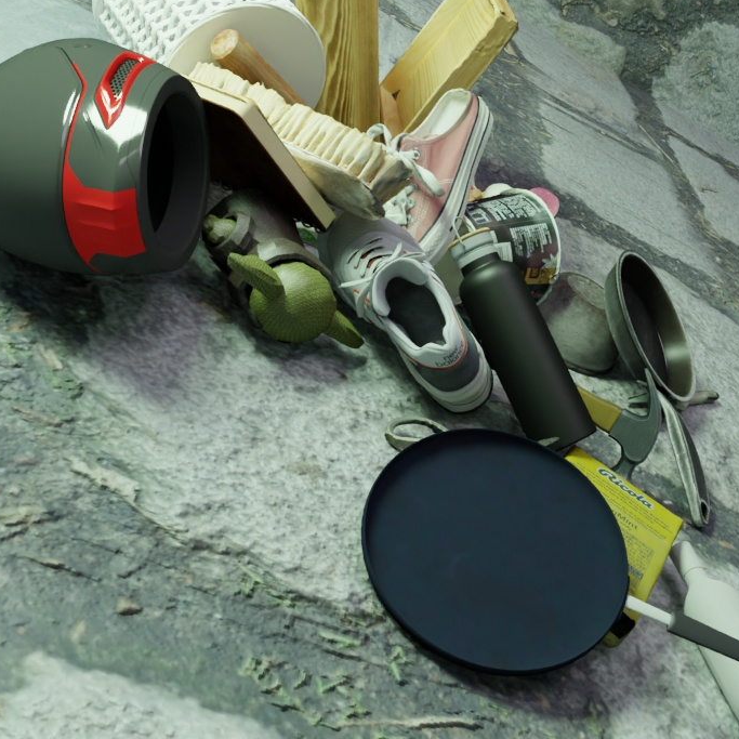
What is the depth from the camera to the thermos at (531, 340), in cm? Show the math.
Edge pixels: (466, 233), (568, 448)
Actual span across the line of sight ≈ 21.7 cm
Span in the image = sqrt((568 - 466)^2 + (448 - 233)^2) = 238 px
Focal length ≈ 990 px
Depth = focal length * actual span / span in the image = 990 * 21.7 / 238 = 90.3 cm
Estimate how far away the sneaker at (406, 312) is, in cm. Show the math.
Edge pixels: (335, 220), (490, 395)
Actual span across the line of sight ≈ 20.8 cm
Span in the image = sqrt((490 - 335)^2 + (395 - 220)^2) = 234 px
Depth = focal length * actual span / span in the image = 990 * 20.8 / 234 = 88.0 cm
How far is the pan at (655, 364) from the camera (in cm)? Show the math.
Edge pixels: (606, 278), (709, 519)
Actual span across the line of sight ≈ 28.9 cm
Span in the image = sqrt((709 - 606)^2 + (519 - 278)^2) = 262 px
Depth = focal length * actual span / span in the image = 990 * 28.9 / 262 = 109.2 cm
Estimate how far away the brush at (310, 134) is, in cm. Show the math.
Edge pixels: (196, 65), (393, 196)
Actual span across the line of sight ≈ 22.0 cm
Span in the image = sqrt((393 - 196)^2 + (196 - 65)^2) = 237 px
Depth = focal length * actual span / span in the image = 990 * 22.0 / 237 = 91.9 cm
